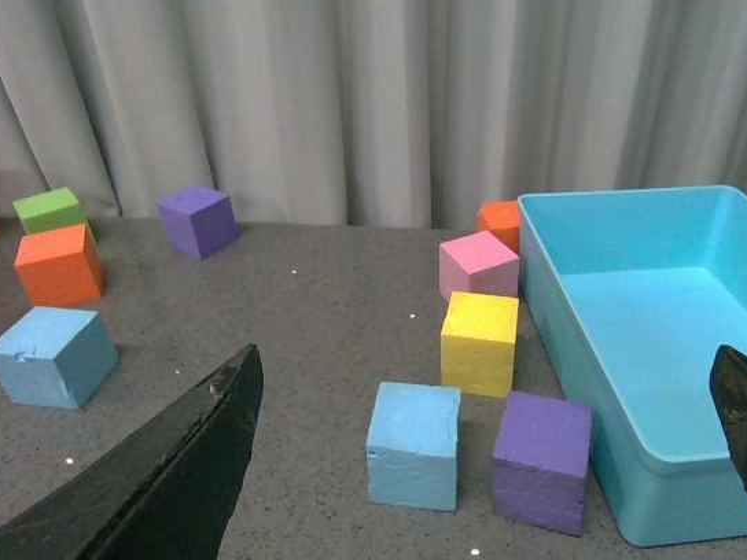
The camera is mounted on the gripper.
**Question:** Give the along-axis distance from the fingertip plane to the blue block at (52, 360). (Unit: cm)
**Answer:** 23.7 centimeters from the fingertips.

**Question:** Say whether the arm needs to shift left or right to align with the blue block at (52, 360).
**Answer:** Left!

